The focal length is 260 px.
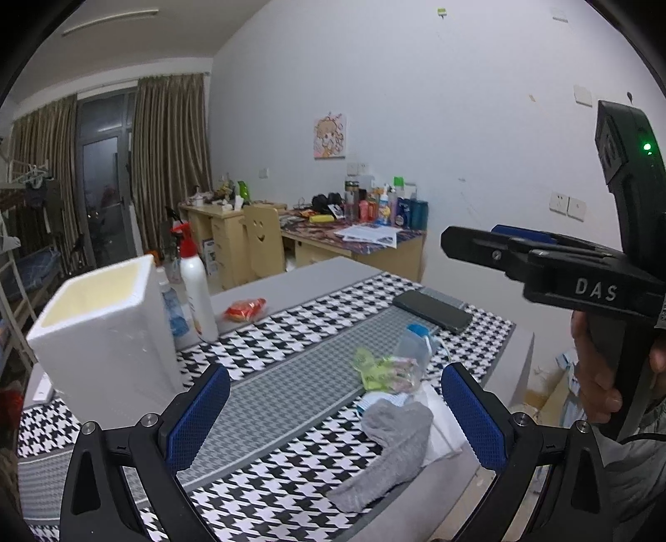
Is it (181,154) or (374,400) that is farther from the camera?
(181,154)

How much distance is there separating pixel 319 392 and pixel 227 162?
10.488ft

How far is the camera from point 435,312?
47.5 cm

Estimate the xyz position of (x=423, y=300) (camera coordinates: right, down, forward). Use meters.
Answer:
(0.187, 0.022, 0.519)

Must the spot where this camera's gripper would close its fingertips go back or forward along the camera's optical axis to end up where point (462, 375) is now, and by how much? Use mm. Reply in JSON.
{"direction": "back", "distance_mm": 37}

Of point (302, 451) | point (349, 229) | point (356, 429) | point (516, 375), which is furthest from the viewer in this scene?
point (349, 229)

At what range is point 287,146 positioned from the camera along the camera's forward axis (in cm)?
181.6

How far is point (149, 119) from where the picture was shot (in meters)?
2.196

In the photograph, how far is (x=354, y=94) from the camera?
1.235 metres

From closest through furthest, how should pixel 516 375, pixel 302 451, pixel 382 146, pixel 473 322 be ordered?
pixel 302 451 < pixel 516 375 < pixel 473 322 < pixel 382 146

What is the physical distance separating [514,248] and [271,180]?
7.650 feet

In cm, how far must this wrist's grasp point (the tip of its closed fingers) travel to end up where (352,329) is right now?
32.2

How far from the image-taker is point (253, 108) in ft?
6.536

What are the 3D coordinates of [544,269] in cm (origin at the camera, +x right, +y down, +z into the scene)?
(7.6, -0.8, 7.0)

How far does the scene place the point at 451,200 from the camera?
1.097m

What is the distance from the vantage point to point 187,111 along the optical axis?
8.367 ft

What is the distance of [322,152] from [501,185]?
1.171 metres

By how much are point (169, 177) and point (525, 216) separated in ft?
12.831

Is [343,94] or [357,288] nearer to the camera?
[357,288]

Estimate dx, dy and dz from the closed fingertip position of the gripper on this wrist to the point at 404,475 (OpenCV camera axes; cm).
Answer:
(6.5, 13.7, 5.7)

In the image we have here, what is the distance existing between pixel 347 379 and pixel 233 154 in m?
3.035

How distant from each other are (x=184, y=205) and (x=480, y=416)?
346.3cm

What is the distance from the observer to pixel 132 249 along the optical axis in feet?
9.319

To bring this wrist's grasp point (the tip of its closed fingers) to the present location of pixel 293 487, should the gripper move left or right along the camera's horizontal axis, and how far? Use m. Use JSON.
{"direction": "left", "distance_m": 0.040}

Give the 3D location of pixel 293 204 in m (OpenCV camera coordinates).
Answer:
(-0.340, -0.696, 1.991)

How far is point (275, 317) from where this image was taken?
1.562ft

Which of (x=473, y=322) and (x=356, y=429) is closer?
(x=356, y=429)
